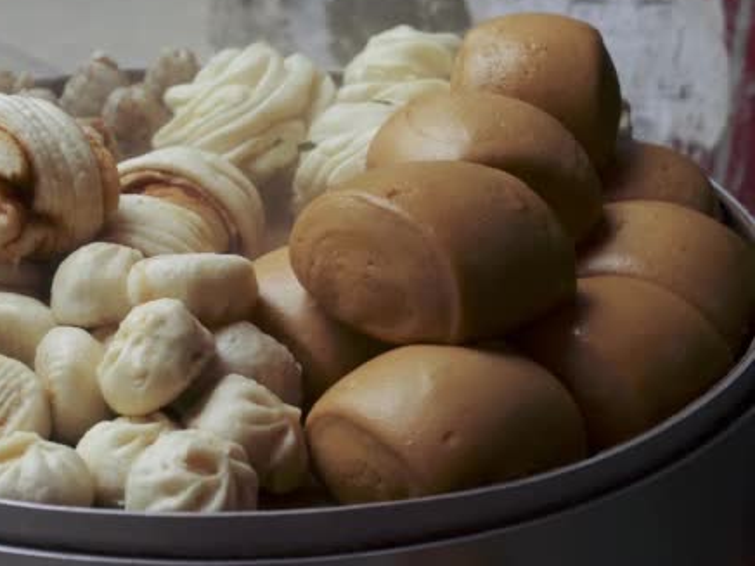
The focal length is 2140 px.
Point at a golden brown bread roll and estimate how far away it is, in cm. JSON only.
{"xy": [433, 251], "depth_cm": 70.6}
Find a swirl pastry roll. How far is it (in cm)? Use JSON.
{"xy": [18, 177], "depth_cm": 77.9}
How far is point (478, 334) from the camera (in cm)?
71.3
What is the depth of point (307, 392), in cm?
75.0
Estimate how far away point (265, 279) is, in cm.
77.1
